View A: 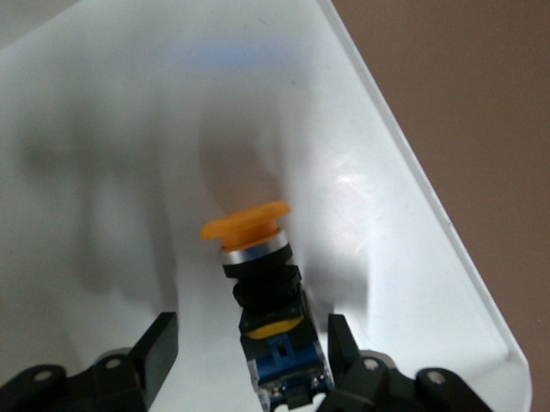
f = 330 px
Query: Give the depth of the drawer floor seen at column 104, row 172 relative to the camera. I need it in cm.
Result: 16.0
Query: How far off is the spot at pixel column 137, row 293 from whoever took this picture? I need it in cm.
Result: 16.6
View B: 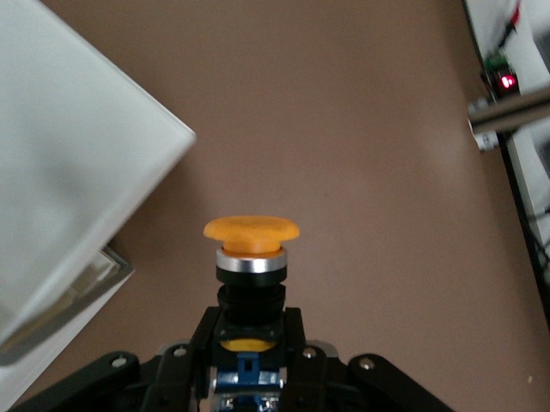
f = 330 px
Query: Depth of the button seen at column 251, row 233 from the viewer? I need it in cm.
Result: 13.3
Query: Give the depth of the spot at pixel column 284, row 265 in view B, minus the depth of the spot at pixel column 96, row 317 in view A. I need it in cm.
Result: -3.3
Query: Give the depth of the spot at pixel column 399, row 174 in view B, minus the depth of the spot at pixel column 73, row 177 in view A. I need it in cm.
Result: 35.5
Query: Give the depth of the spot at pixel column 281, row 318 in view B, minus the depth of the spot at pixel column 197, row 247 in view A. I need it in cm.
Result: -2.8
